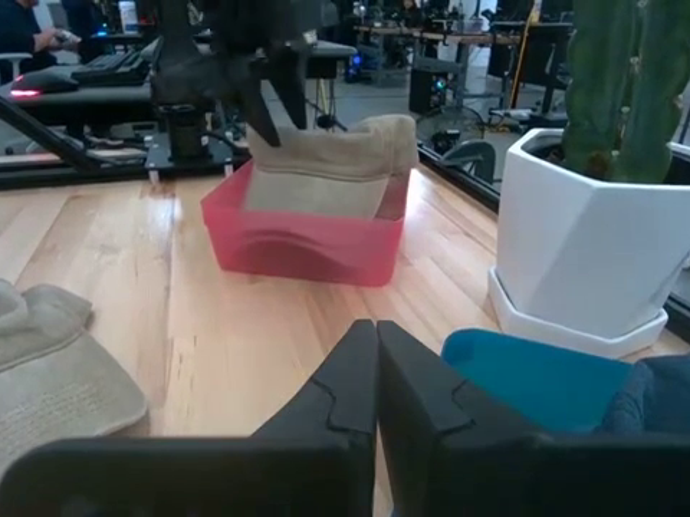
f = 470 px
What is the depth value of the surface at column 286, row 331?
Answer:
36.7 centimetres.
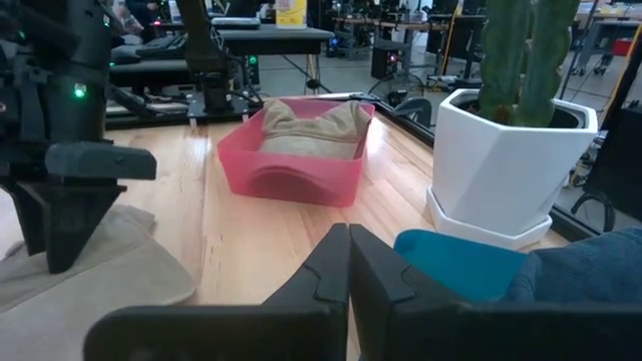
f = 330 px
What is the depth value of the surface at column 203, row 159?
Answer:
53.3 centimetres.
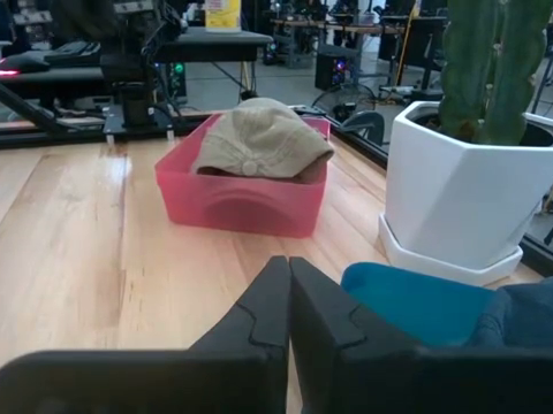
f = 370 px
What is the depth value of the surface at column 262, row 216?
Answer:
41.2 centimetres.
